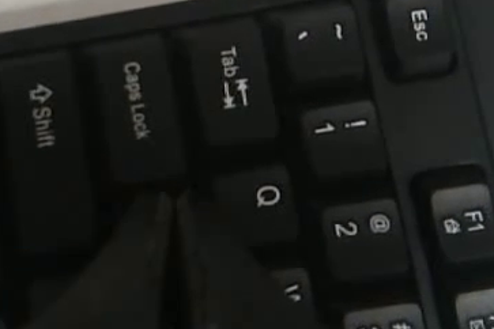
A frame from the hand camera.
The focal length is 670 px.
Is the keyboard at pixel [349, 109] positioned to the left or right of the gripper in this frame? Looks like right.
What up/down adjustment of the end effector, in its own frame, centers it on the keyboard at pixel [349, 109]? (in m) It's 0.024 m up in the gripper's frame.
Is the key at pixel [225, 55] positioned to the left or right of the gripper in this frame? Looks like right.
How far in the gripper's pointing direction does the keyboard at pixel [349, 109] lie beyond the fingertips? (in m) 0.019 m forward.
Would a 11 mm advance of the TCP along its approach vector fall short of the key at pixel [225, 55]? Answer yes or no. yes
